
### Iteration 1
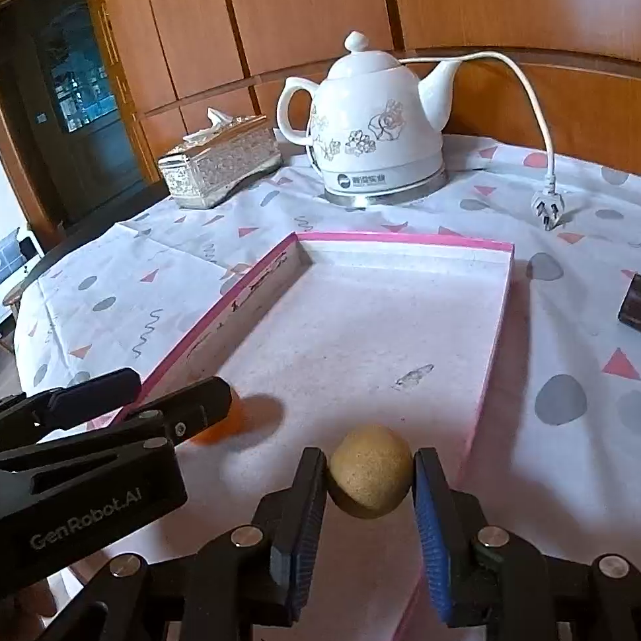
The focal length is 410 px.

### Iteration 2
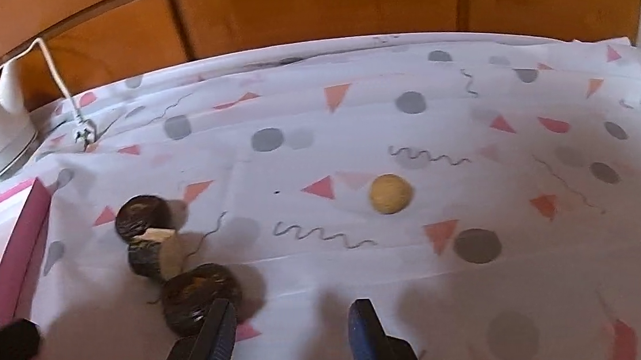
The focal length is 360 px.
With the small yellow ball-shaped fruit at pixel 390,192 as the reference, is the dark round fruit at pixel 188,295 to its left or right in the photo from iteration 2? left
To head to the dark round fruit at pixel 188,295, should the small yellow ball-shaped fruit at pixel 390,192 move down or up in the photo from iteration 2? down
